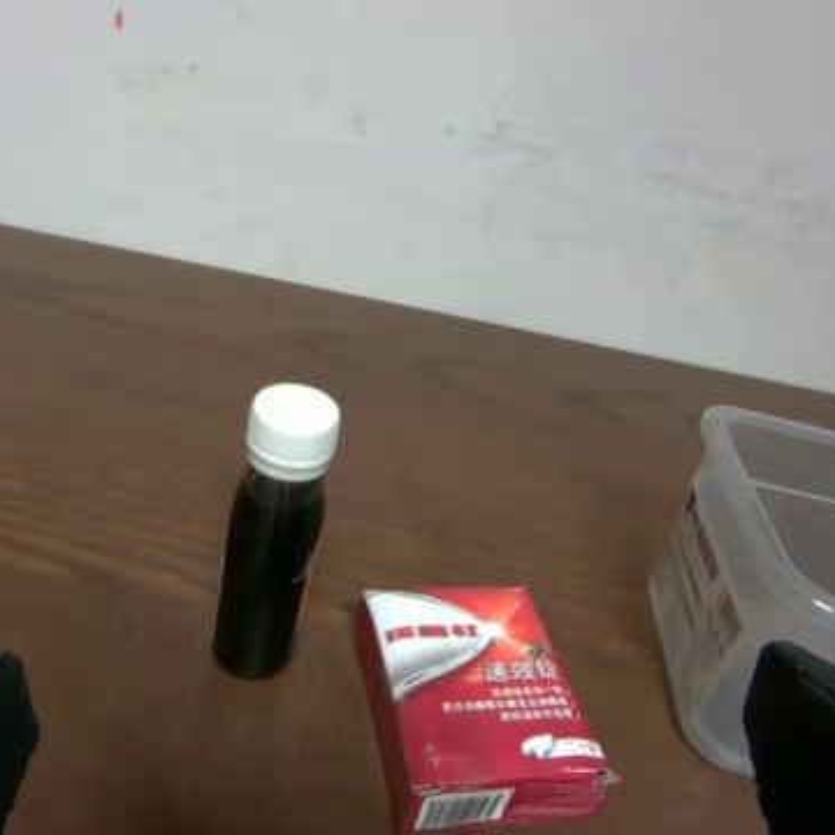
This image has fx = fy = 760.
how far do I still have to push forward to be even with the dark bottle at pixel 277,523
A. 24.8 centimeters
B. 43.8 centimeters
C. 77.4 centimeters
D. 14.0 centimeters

D

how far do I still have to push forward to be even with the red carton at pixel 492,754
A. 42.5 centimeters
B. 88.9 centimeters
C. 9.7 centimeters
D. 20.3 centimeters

C

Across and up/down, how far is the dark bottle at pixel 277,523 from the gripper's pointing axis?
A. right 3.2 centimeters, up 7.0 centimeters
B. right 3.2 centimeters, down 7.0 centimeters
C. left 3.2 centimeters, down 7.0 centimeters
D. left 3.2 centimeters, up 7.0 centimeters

C

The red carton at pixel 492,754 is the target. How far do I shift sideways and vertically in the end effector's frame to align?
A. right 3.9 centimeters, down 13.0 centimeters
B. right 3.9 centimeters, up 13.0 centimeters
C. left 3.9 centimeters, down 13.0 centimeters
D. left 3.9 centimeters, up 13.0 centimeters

A

